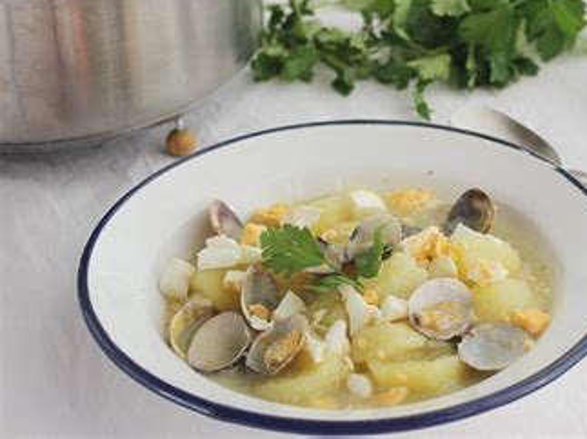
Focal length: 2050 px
Input: Figure out the length of the open clam shell @ (493,347). Tell me briefly.
Output: That's around 30mm.
Input: Which sits closer to the camera, the fresh parsley bunch @ (435,4) or the open clam shell @ (493,347), in this frame? Tell me briefly.
Output: The open clam shell is closest.
Input: Roughly how far is the boiled potato chunk @ (420,374) from the open clam shell @ (493,347) in the actual scene? Tell me briefly.
Output: 33mm
